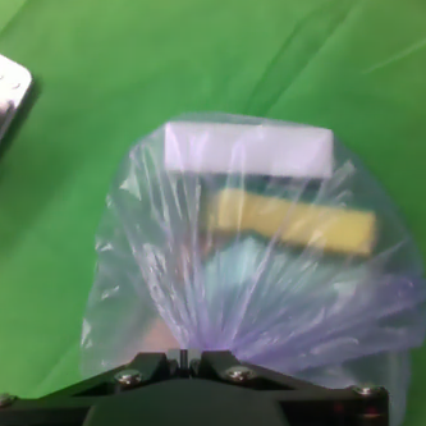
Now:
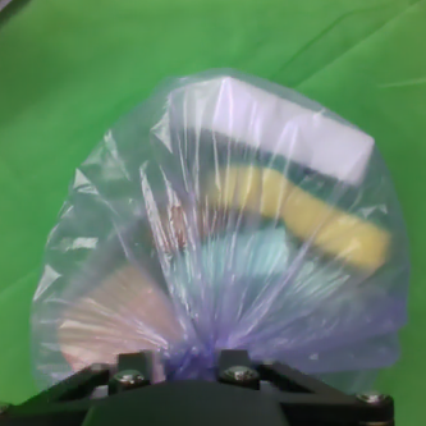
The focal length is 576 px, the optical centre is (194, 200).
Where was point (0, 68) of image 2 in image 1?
[20, 172]
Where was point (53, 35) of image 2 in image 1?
[52, 133]
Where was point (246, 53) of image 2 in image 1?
[217, 89]
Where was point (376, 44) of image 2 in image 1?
[344, 35]
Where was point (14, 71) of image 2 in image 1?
[31, 170]
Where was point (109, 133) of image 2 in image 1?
[109, 198]
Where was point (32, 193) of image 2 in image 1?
[71, 262]
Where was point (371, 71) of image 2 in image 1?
[348, 61]
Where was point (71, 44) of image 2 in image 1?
[67, 135]
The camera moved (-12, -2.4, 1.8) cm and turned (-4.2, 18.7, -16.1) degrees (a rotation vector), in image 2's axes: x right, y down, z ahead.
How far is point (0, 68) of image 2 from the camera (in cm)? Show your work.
Same point in image 1: (20, 172)
Lens distortion: small
Without the rotation = (20, 172) rotated by (4.2, -18.7, 16.1) degrees = (-192, 35)
Parallax in x = -192 - 0 = -192 px
Pixels from centre = -192 - 194 = -386 px
Depth = (focal length * move right - pixels from centre * move ahead) / parallax = (576 * (-12) - (-386) * 1.8) / (-192) = (-6912 - (-694.8)) / (-192) = -6217.2 / (-192) = 32.4 cm
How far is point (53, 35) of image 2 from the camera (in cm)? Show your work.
Same point in image 1: (52, 133)
Lens distortion: small
Without the rotation = (52, 133) rotated by (4.2, -18.7, 16.1) degrees = (-138, 5)
Parallax in x = -138 - 53 = -191 px
Pixels from centre = -138 - 194 = -332 px
Depth = (focal length * move right - pixels from centre * move ahead) / parallax = (576 * (-12) - (-332) * 1.8) / (-191) = (-6912 - (-597.6)) / (-191) = -6314.4 / (-191) = 33.1 cm
